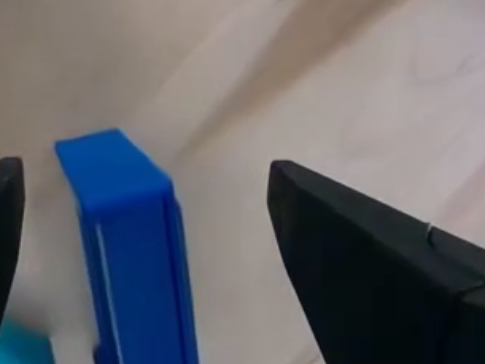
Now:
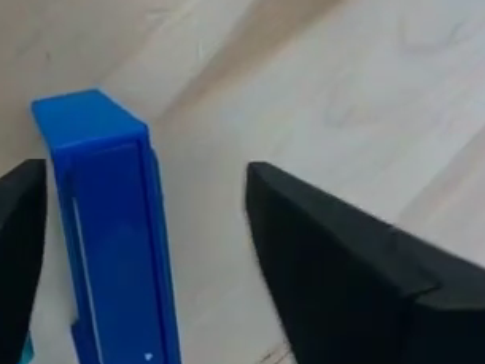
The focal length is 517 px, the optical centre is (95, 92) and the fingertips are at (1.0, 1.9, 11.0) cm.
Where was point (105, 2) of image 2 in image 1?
[125, 47]
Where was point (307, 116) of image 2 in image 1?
[321, 147]
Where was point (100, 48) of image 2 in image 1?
[120, 91]
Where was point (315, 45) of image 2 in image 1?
[326, 78]
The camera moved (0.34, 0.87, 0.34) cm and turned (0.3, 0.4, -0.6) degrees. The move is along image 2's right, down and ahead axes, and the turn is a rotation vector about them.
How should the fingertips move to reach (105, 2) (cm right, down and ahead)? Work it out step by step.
Same point in image 1: (125, 47)
Lens distortion: small
With the camera's turn undone = (125, 47) rotated by (-0.3, -0.4, 0.6) degrees = (122, 50)
Shift in y = 50 − 2 = 48 px
Pixels from centre = 50 − 92 = -42 px
Depth = (focal length × move down − pixels from centre × move ahead) / shift = (517 × 0.87 − (-42) × 0.34) / 48 = (449.79 − (-14.28)) / 48 = 464.07 / 48 = 9.7 cm
Right of the camera = (x − centre x) × depth / focal length = (105 − 95) × 9.7 / 517 = 0.2 cm
Down from the camera = (y − centre y) × depth / focal length = (2 − 92) × 9.7 / 517 = -1.7 cm
Offset = (right, down, depth) − fingertips = (0.2, -1.7, 9.7) − (1.0, 1.9, 11.0) = (-0.8, -3.6, -1.3) cm
Would closing now pinch that exact spot? no
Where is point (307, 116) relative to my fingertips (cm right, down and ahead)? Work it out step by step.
Same point in image 1: (321, 147)
Lens distortion: small
With the camera's turn undone = (321, 147) rotated by (-0.3, -0.4, 0.6) degrees = (316, 152)
Shift in y = 152 − 116 = 36 px
Pixels from centre = 152 − 92 = 60 px
Depth = (focal length × move down − pixels from centre × move ahead) / shift = (517 × 0.87 − 60 × 0.34) / 36 = (449.79 − 20.4) / 36 = 429.39 / 36 = 11.9 cm
Right of the camera = (x − centre x) × depth / focal length = (307 − 95) × 11.9 / 517 = 4.9 cm
Down from the camera = (y − centre y) × depth / focal length = (116 − 92) × 11.9 / 517 = 0.6 cm
Offset = (right, down, depth) − fingertips = (4.9, 0.6, 11.9) − (1.0, 1.9, 11.0) = (3.9, -1.3, 0.9) cm
Would closing now pinch that exact spot? maybe
